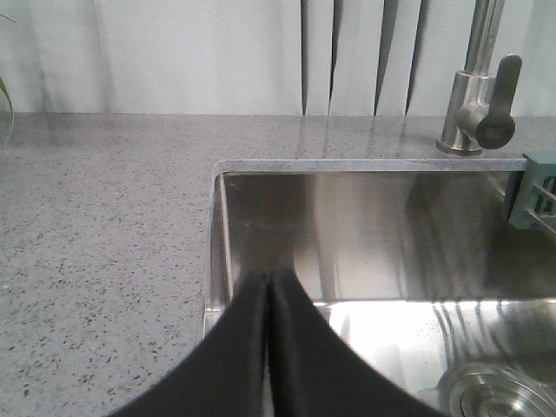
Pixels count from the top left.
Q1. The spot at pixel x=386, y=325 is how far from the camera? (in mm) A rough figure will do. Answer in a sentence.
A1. The spot at pixel x=386, y=325 sits 523 mm from the camera.

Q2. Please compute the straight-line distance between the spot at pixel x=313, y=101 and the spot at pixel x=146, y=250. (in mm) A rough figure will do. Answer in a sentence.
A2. The distance of the spot at pixel x=313, y=101 from the spot at pixel x=146, y=250 is about 379 mm.

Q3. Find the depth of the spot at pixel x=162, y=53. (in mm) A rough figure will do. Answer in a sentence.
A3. The depth of the spot at pixel x=162, y=53 is 568 mm.

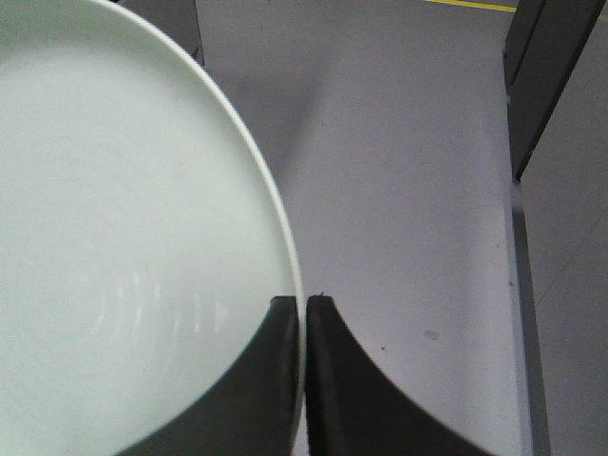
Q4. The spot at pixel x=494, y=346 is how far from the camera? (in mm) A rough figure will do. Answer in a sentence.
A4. The spot at pixel x=494, y=346 sits 1133 mm from the camera.

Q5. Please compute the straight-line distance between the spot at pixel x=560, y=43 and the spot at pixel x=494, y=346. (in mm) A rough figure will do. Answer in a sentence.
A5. The distance of the spot at pixel x=560, y=43 from the spot at pixel x=494, y=346 is about 828 mm.

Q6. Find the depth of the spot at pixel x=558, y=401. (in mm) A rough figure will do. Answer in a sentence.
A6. The depth of the spot at pixel x=558, y=401 is 904 mm.

